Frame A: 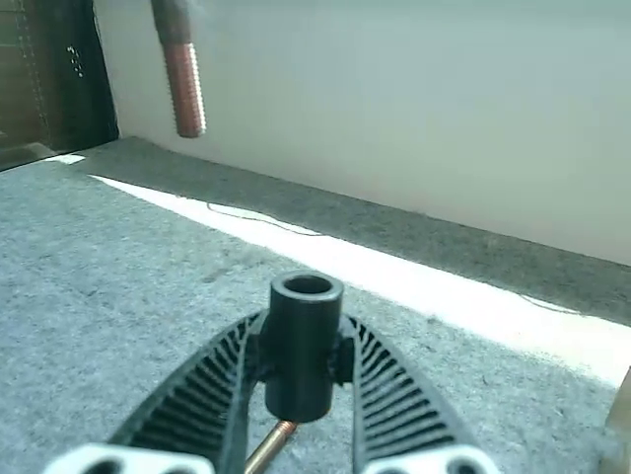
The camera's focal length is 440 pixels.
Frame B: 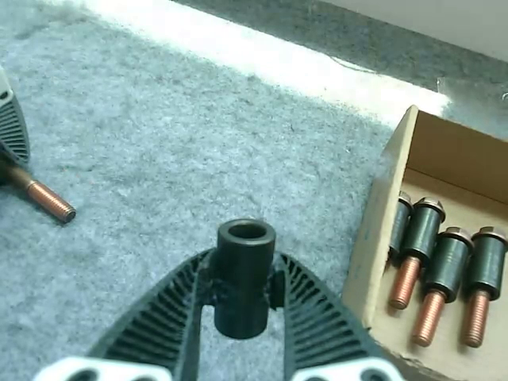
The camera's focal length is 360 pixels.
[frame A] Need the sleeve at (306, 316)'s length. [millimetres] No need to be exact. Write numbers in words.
Forty millimetres
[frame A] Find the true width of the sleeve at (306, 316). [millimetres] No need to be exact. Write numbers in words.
Nineteen millimetres
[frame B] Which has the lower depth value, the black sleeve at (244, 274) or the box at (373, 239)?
The black sleeve
